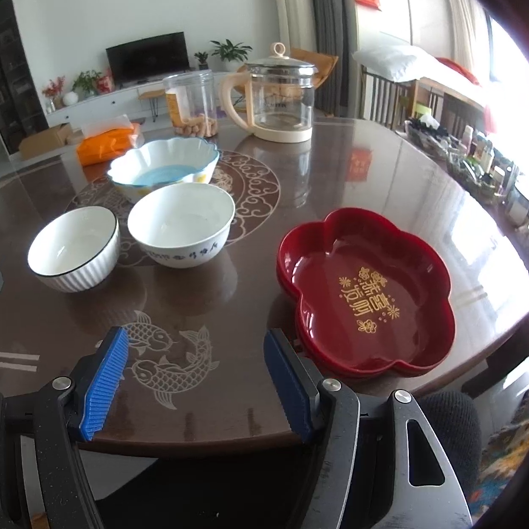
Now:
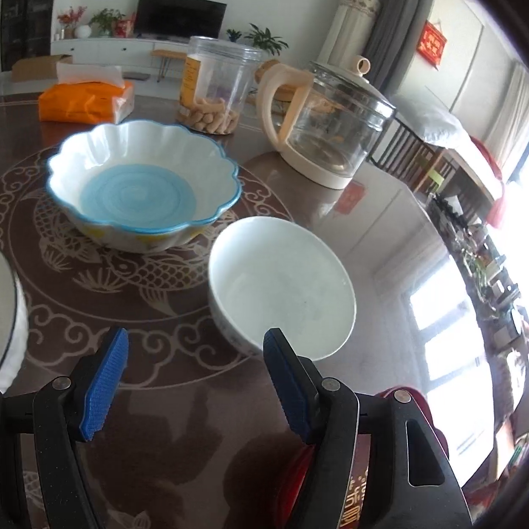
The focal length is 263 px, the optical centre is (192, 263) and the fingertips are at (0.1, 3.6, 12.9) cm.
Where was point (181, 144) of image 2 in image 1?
[181, 147]
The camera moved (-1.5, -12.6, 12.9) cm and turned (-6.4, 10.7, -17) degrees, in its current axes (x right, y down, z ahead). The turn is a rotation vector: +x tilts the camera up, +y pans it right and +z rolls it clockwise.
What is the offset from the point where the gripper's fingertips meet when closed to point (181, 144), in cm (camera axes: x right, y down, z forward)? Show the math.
Match in image 1: (181, 147)
Lens distortion: too large to triangulate
Depth ≈ 27.2 cm
Right of the camera ≈ -1.2 cm
Down from the camera ≈ -13.2 cm
Offset = (right, down, depth) - fingertips = (-1.2, -13.2, 27.2) - (0.1, 3.6, 12.9) = (-1.3, -16.8, 14.3) cm
Would closing now pinch that exact spot? no
